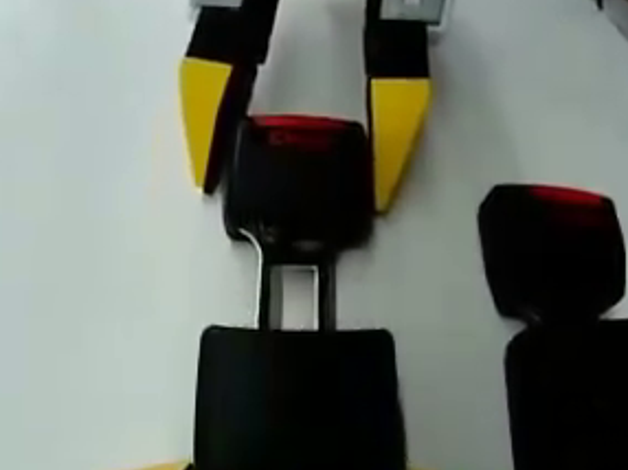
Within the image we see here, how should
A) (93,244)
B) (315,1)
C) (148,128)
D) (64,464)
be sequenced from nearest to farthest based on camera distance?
(64,464), (93,244), (148,128), (315,1)

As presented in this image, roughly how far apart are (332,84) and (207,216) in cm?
9.4

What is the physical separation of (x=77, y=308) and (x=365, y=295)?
0.330 feet

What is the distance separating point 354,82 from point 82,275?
0.497ft

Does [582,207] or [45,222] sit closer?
[582,207]

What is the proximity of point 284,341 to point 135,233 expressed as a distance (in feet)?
0.28

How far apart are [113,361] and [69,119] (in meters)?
0.13

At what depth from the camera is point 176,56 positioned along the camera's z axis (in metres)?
0.23

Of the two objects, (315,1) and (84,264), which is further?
(315,1)

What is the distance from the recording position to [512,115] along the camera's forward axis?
0.21 m

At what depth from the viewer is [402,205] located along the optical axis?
177 millimetres

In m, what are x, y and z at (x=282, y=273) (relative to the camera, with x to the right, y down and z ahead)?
(-0.011, 0.013, 0.158)

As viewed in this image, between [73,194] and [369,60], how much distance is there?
0.13 m

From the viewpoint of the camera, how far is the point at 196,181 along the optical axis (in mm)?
169

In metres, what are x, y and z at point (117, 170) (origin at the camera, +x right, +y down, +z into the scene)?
(-0.082, -0.028, 0.181)

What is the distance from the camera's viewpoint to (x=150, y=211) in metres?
0.17

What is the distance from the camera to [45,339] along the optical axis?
139 millimetres

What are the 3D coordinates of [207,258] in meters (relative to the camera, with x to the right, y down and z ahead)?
(-0.037, 0.008, 0.161)

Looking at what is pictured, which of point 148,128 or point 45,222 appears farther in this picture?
point 148,128

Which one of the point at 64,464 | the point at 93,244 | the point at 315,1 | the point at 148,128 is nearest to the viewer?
the point at 64,464

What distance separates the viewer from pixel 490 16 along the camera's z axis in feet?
0.89

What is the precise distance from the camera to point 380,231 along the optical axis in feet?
0.56

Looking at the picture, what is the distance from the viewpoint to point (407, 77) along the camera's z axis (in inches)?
6.03
